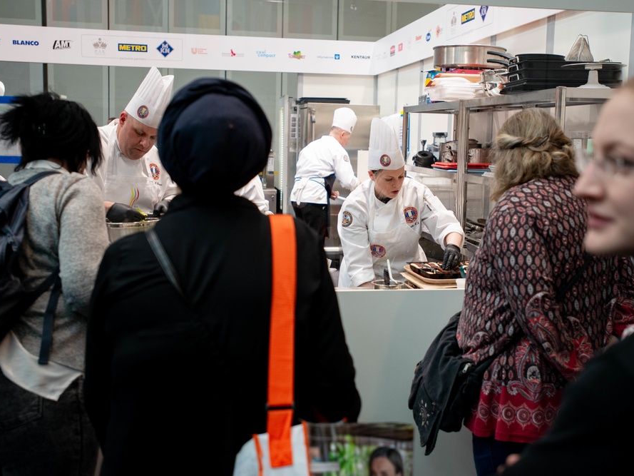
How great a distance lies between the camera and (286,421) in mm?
1130

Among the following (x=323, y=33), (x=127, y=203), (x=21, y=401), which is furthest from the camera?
(x=323, y=33)

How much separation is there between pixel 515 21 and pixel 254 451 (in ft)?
13.4

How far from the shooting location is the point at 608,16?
345cm

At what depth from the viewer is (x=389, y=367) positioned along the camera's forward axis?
2542 mm

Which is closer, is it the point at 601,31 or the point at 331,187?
the point at 601,31

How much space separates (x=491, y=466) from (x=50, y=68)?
6.05m

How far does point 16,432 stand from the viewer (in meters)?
1.54

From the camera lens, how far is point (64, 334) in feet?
5.25

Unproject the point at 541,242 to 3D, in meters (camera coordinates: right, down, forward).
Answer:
(0.54, 0.01, 1.65)

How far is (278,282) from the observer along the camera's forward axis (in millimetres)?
1153

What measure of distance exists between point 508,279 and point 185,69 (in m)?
5.63

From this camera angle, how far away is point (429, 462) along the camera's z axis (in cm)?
250

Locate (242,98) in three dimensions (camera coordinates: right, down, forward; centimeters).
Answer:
(-13, -24, 119)

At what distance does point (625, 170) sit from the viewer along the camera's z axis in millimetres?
692

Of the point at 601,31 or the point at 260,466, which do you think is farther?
the point at 601,31

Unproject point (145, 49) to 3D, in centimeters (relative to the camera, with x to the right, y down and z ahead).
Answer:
(-153, -168, 617)

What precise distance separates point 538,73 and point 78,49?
4.45 m

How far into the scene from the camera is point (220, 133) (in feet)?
3.66

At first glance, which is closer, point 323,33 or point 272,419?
point 272,419

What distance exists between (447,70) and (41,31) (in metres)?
3.69

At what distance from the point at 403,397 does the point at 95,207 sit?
4.76 feet

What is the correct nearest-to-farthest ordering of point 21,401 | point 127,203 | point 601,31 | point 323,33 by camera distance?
point 21,401 → point 127,203 → point 601,31 → point 323,33
